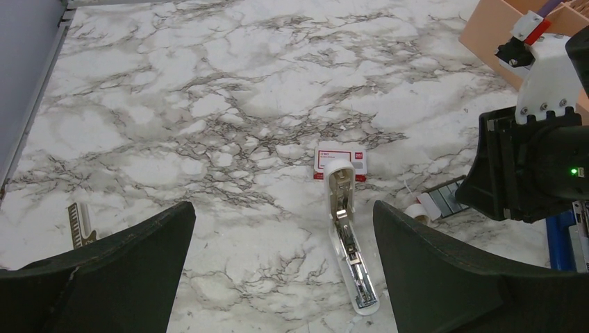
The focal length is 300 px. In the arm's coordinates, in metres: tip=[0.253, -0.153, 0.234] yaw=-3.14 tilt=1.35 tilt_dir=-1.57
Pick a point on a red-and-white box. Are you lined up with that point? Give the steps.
Red-and-white box: pixel (326, 154)
Going straight down, the gripper lands at: (291, 274)
Gap right in the image ≈ 0.045 m
Gap up in the image ≈ 0.148 m
Image right, in the arm's axes = (cos(yaw), sin(yaw)) = (cos(-3.14), sin(-3.14)) = (-1.000, -0.002)
Image up, in the arm's axes = (-sin(yaw), cos(yaw)) = (0.002, -1.000)
Move = gap right × image right + gap up × image up = 0.045 × (-1.000, -0.002) + 0.148 × (0.002, -1.000) = (-0.045, -0.148) m
New position = tip + move = (0.253, -0.153) + (-0.045, -0.148) = (0.208, -0.301) m
Distance to move = √((-0.045)² + (-0.148)²) = 0.155 m
Lined up (within 0.02 m)? 0.155 ≥ 0.02, so no
